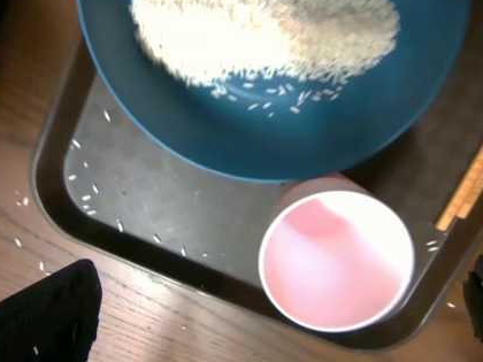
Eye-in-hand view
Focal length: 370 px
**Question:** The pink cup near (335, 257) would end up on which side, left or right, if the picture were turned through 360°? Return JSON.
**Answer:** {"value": "right"}

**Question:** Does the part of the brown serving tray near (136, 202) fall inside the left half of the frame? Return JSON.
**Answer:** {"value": "yes"}

